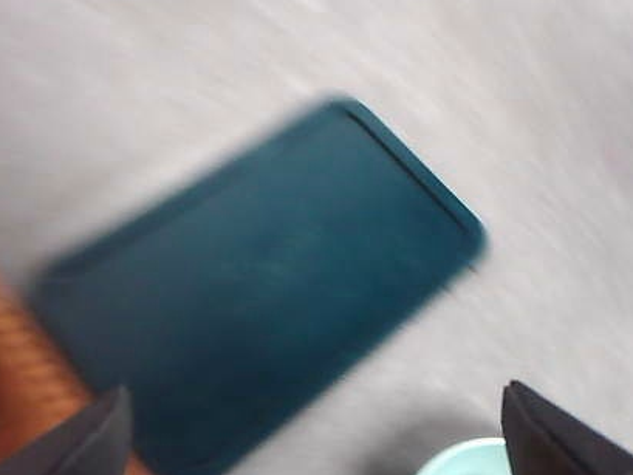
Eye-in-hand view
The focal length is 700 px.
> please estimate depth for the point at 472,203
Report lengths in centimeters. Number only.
49.7
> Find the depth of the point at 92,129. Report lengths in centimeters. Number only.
47.8
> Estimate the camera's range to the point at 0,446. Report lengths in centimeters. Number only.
37.2
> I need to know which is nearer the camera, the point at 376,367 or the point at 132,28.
point at 376,367
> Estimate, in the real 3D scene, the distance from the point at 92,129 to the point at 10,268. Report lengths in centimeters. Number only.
11.1
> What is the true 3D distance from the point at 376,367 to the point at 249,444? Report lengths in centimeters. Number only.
9.0
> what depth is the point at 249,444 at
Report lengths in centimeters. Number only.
39.4
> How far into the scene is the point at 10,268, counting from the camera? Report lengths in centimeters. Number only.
42.3
